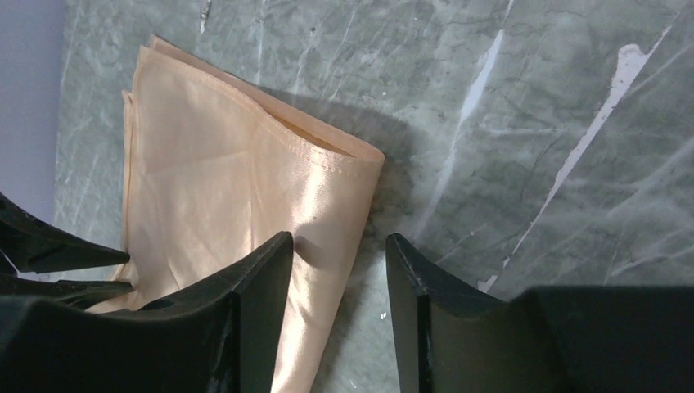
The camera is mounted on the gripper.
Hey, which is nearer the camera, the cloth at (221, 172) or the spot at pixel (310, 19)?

The spot at pixel (310, 19).

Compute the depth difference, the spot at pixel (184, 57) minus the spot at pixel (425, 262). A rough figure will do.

14 centimeters.

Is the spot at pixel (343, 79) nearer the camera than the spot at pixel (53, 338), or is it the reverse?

The spot at pixel (53, 338).

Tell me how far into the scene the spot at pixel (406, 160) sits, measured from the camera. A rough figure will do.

15 centimeters.

